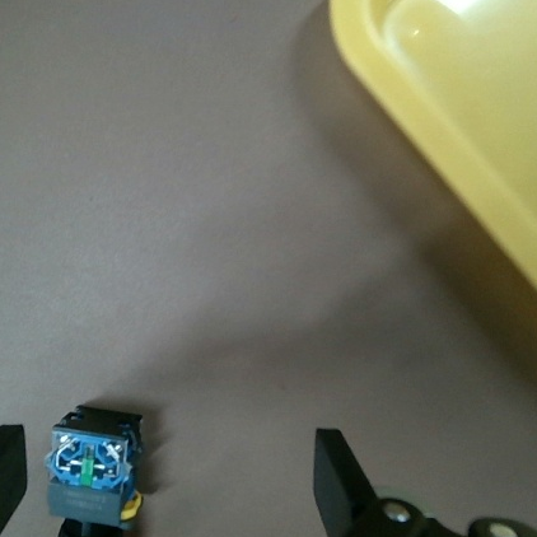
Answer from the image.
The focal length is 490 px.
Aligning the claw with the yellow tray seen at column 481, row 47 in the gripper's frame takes 12 centimetres to the right and 14 centimetres up.
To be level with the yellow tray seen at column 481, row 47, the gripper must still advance 5 centimetres.
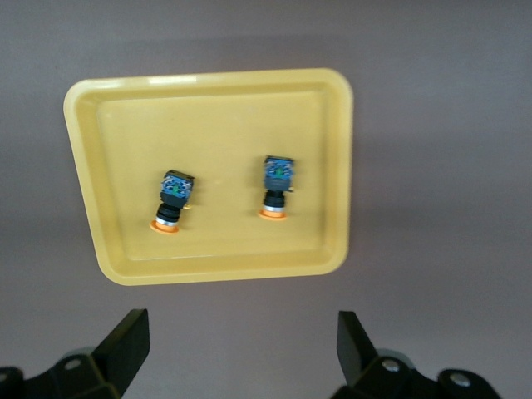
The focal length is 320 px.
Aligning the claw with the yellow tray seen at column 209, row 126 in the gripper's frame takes 6 centimetres to the left and 12 centimetres up.
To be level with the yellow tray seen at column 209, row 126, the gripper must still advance 26 centimetres.
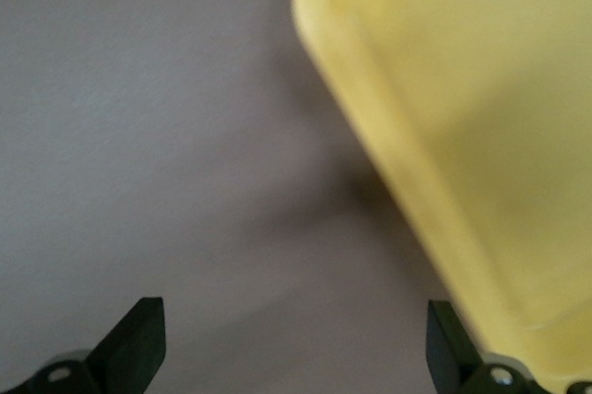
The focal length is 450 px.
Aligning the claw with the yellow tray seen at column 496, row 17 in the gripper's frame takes 9 centimetres to the right and 12 centimetres up.
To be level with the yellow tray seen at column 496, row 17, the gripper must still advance 7 centimetres.
